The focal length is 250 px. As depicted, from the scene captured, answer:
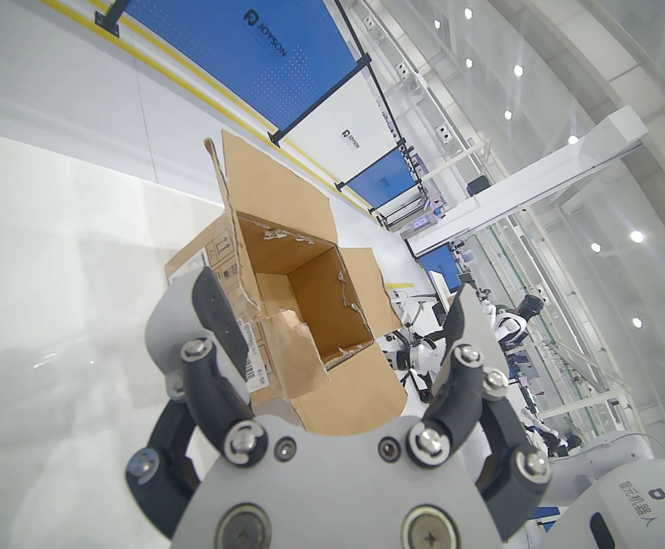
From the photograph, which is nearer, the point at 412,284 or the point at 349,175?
the point at 349,175

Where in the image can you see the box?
(291,291)

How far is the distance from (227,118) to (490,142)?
23.065ft

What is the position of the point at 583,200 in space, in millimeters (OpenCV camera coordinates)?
(6715, -2036, 6353)

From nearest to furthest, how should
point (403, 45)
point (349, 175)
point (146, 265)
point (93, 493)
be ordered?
1. point (93, 493)
2. point (146, 265)
3. point (349, 175)
4. point (403, 45)

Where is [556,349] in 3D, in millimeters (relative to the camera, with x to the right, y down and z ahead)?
(6249, 2123, 6774)

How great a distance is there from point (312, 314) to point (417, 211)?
558.8 centimetres

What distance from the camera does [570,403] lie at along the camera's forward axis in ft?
21.571

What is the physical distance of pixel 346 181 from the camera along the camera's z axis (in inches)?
146.92

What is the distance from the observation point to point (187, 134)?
1510 mm

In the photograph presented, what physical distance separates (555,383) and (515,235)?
4474 mm

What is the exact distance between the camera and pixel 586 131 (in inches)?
206.56

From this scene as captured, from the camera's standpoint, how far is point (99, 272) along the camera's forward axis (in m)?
0.302

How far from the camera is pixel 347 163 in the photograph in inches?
131.65

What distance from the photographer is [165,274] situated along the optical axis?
37.6 cm

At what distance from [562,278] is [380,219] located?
553.4 cm

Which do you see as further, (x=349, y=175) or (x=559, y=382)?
(x=559, y=382)

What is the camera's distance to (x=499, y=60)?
587.6cm
